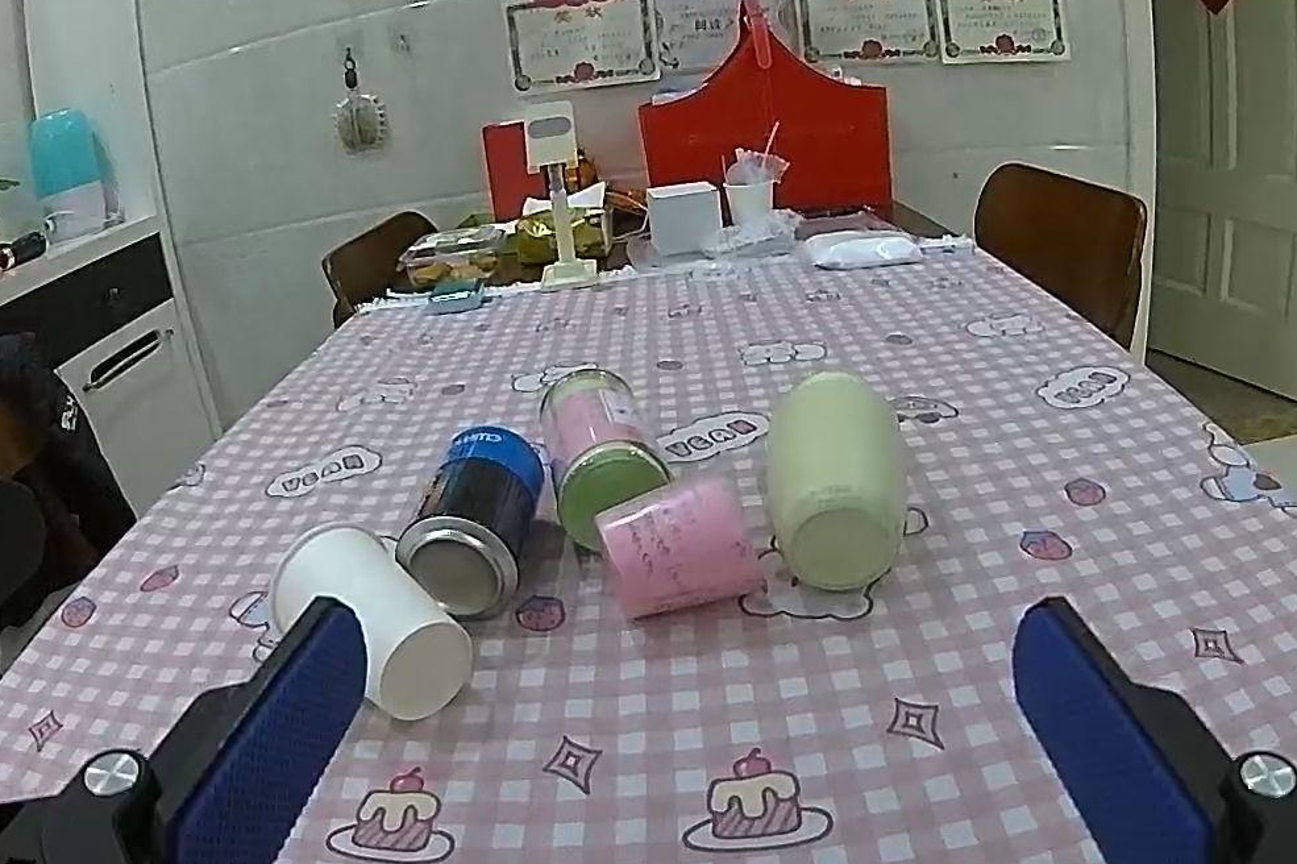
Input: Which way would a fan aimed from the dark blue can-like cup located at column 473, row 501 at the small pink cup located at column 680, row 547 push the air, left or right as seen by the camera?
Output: Right.
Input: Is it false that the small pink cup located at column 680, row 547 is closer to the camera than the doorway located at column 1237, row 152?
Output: No.
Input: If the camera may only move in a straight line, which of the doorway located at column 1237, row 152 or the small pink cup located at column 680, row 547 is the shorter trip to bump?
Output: The small pink cup.
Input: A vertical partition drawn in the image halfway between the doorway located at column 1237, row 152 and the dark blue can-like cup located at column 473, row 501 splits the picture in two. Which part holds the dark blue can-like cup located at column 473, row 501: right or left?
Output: Left.
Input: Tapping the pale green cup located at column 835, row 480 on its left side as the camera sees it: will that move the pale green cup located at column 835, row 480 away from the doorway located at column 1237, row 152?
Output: No.
